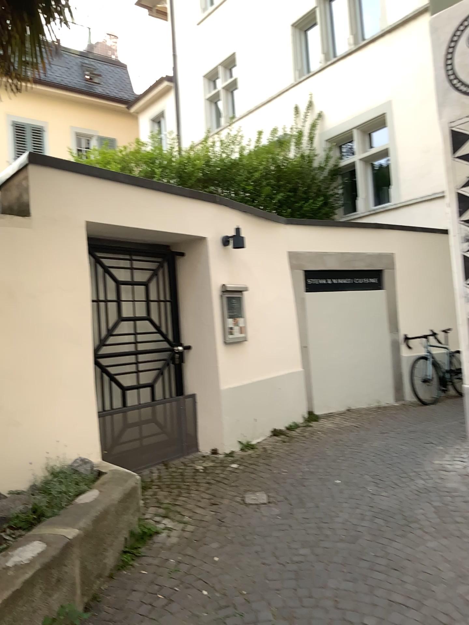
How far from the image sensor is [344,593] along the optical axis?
264 cm

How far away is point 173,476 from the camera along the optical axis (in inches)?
174

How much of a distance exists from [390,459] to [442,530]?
1.37 m

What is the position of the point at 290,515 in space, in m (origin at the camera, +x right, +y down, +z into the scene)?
(0.38, 1.40, 3.59)

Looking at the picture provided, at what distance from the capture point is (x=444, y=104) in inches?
194

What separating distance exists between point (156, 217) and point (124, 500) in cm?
240

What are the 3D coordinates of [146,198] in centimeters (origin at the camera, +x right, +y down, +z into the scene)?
(-76, -97, 449)

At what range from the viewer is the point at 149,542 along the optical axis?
3229mm

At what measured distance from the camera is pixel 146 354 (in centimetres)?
500

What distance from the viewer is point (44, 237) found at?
369cm

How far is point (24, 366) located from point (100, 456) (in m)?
0.93

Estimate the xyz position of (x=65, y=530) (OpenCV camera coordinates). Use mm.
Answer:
(-828, 1071, 2557)

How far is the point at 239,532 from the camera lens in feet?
11.0

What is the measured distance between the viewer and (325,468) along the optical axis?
4.50 metres

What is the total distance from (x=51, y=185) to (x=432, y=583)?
3.45m

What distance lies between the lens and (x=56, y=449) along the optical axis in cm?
362

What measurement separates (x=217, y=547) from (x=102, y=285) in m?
2.44

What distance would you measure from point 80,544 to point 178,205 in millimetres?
3099
